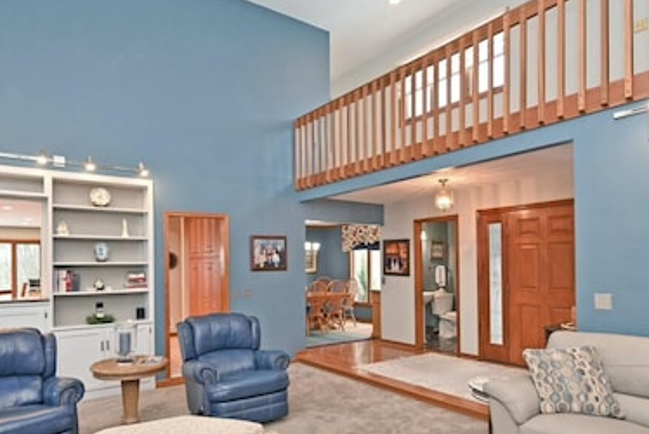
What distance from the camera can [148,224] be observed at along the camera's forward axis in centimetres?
510

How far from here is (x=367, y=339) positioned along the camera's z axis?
784cm

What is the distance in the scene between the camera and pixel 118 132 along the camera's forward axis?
17.3 ft

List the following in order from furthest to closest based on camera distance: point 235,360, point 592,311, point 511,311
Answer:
point 511,311
point 235,360
point 592,311

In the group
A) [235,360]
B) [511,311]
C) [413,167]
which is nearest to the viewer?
[235,360]

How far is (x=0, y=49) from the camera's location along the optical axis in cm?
461

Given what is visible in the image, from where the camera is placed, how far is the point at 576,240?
357 cm

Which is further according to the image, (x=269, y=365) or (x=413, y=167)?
(x=413, y=167)

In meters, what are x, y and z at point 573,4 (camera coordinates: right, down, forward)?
(2.76, -2.32, 5.37)

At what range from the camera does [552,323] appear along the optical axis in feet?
18.0

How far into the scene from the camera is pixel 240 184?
6214mm

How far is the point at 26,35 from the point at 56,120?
910 mm

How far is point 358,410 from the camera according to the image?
13.5ft

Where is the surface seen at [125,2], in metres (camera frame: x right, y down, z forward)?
(-2.46, -2.57, 5.54)

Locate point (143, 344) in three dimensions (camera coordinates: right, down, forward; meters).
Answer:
(-2.14, 1.51, 4.88)

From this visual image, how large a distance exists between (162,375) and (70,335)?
4.00 ft

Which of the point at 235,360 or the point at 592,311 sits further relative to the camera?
the point at 235,360

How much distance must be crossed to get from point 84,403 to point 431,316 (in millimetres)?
5473

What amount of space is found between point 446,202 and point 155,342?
3.89m

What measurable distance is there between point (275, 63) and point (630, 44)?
4.68m

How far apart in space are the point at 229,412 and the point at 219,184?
3313 mm

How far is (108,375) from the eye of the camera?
3.43 m

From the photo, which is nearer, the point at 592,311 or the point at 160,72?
the point at 592,311
